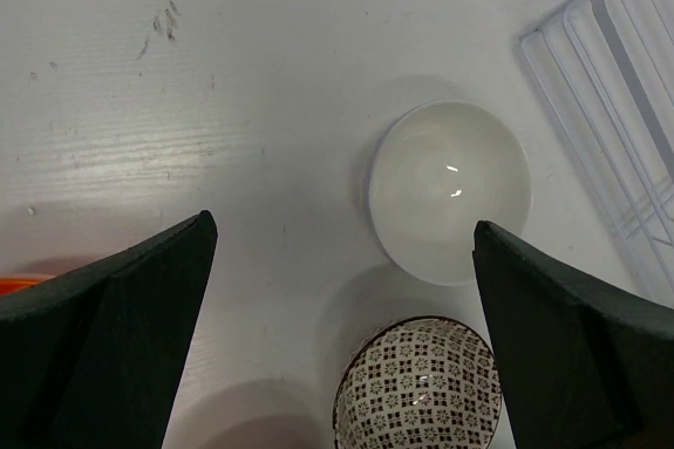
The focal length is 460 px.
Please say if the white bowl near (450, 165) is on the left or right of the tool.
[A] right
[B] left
A
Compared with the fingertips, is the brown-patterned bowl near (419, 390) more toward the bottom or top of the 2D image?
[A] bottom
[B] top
A
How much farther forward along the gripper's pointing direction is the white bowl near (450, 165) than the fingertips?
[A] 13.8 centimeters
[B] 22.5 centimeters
A
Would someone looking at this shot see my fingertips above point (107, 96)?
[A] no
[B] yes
A
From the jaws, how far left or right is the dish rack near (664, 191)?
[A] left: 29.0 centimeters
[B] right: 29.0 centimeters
B
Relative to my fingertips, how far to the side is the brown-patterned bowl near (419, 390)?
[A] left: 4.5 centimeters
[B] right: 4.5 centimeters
B
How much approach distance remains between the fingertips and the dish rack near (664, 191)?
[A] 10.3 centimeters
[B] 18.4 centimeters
B
